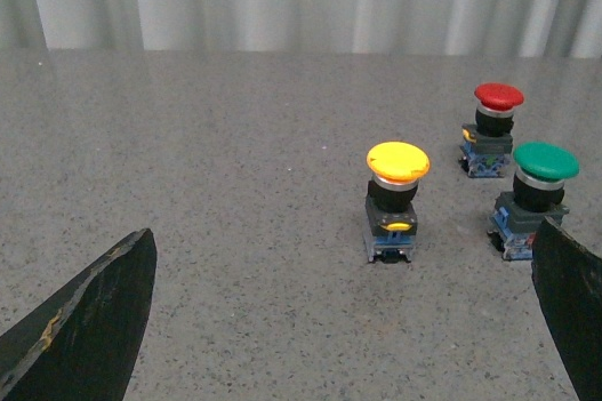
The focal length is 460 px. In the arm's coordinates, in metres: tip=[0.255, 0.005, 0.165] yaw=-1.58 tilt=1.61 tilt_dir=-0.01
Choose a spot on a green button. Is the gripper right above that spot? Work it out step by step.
Green button: at (537, 195)
Spot straight below the gripper: below the picture
Offset right in the picture ≈ 0.146 m
Offset up in the picture ≈ 0.157 m
Picture right, in the arm's axes = (cos(yaw), sin(yaw)) = (cos(-1.58), sin(-1.58)) = (-0.009, -1.000)
Picture up, in the arm's axes = (-sin(yaw), cos(yaw)) = (1.000, -0.009)
Move = offset right × picture right + offset up × picture up = 0.146 × (-0.009, -1.000) + 0.157 × (1.000, -0.009) = (0.156, -0.147) m
New position = tip + move = (0.255, 0.005) + (0.156, -0.147) = (0.411, -0.142) m
Length of the move = √(0.156² + (-0.147)²) = 0.214 m
Lined up (within 0.02 m)? 0.214 ≥ 0.02, so no
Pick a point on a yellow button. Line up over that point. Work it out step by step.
Yellow button: at (395, 198)
Spot straight below the gripper: below the picture
Offset right in the picture ≈ 0.055 m
Offset up in the picture ≈ 0.153 m
Picture right, in the arm's axes = (cos(yaw), sin(yaw)) = (cos(-1.58), sin(-1.58)) = (-0.009, -1.000)
Picture up, in the arm's axes = (-sin(yaw), cos(yaw)) = (1.000, -0.009)
Move = offset right × picture right + offset up × picture up = 0.055 × (-0.009, -1.000) + 0.153 × (1.000, -0.009) = (0.153, -0.056) m
New position = tip + move = (0.255, 0.005) + (0.153, -0.056) = (0.408, -0.051) m
Length of the move = √(0.153² + (-0.056)²) = 0.163 m
Already lined up (within 0.02 m)? 0.163 ≥ 0.02, so no
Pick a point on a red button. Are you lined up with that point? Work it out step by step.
Red button: at (492, 125)
Spot straight below the gripper: below the picture
Offset right in the picture ≈ 0.157 m
Offset up in the picture ≈ 0.260 m
Picture right, in the arm's axes = (cos(yaw), sin(yaw)) = (cos(-1.58), sin(-1.58)) = (-0.009, -1.000)
Picture up, in the arm's axes = (-sin(yaw), cos(yaw)) = (1.000, -0.009)
Move = offset right × picture right + offset up × picture up = 0.157 × (-0.009, -1.000) + 0.260 × (1.000, -0.009) = (0.259, -0.159) m
New position = tip + move = (0.255, 0.005) + (0.259, -0.159) = (0.514, -0.154) m
Length of the move = √(0.259² + (-0.159)²) = 0.304 m
Lined up (within 0.02 m)? 0.304 ≥ 0.02, so no
